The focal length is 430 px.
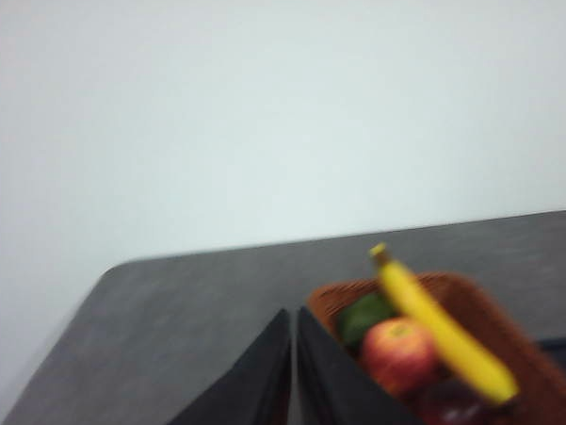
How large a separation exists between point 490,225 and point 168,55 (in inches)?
24.65

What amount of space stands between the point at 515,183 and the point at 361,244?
31.4cm

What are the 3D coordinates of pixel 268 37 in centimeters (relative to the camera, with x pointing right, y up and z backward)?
(-2.1, 26.4, -65.2)

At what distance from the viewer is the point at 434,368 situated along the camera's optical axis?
1.257ft

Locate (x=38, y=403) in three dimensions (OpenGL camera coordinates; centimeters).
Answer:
(-26.1, -20.4, -46.1)

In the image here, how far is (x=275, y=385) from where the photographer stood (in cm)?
8.9

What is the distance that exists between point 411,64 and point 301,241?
353 mm

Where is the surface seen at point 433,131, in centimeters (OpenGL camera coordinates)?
(25.9, 13.9, -73.3)

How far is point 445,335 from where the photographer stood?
420 mm

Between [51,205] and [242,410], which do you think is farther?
[51,205]

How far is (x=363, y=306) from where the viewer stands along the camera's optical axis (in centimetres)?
45.9

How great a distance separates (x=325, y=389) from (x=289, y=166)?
2.168 feet

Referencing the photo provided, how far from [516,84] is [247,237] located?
0.531 metres

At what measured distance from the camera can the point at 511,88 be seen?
71.9 centimetres

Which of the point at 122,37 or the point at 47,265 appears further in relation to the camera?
the point at 47,265

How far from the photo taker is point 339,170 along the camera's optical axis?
74.2 centimetres

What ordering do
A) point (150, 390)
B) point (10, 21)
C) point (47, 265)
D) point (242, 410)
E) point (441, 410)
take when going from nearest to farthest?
point (242, 410) < point (441, 410) < point (150, 390) < point (10, 21) < point (47, 265)

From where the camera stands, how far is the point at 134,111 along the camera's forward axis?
2.211ft

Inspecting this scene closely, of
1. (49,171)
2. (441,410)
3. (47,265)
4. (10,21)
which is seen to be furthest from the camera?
(47,265)

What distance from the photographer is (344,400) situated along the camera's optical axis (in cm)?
7.5

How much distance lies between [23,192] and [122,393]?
0.412 meters

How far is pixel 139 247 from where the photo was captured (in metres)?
0.762
